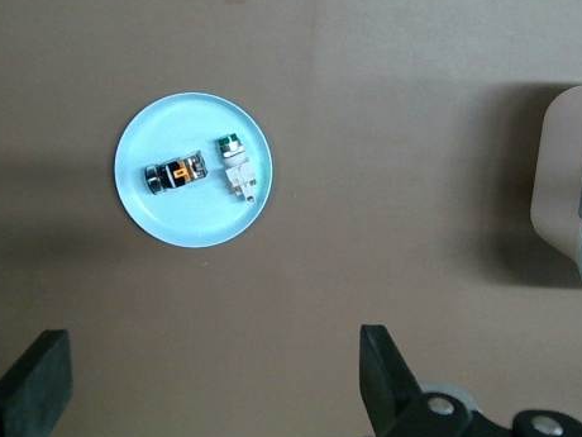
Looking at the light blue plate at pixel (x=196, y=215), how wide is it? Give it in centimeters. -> Roughly 18.4 cm.
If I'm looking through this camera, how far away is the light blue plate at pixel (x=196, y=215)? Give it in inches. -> Roughly 23.4 in.
